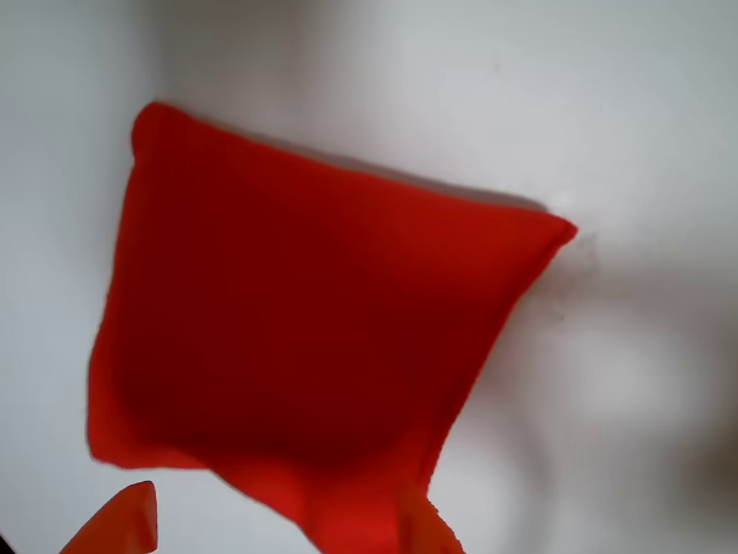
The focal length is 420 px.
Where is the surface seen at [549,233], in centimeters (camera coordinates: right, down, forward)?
(4.9, -1.2, 11.5)

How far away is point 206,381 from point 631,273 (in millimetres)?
134

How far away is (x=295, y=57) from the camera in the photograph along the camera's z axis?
0.379 feet

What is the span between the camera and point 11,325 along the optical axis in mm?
150

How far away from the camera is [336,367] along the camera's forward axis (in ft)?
0.43

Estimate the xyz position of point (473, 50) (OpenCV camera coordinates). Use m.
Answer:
(0.027, -0.059, 0.113)

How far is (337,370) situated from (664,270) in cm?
10.1

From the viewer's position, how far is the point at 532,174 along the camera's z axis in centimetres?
12.1

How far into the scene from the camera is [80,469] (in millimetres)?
170

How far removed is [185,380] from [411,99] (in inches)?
4.36

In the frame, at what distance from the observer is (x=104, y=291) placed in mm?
143

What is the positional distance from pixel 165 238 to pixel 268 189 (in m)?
0.04

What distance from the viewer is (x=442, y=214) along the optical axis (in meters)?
0.12

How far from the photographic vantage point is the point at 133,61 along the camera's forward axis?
118 mm

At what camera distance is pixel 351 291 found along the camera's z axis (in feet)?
0.41

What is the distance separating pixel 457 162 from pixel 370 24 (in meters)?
0.04

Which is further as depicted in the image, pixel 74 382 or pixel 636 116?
pixel 74 382

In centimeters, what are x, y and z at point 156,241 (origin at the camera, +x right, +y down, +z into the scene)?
(-6.5, -1.1, 12.9)

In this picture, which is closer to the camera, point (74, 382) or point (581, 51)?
point (581, 51)

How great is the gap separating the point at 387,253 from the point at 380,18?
6.1 cm
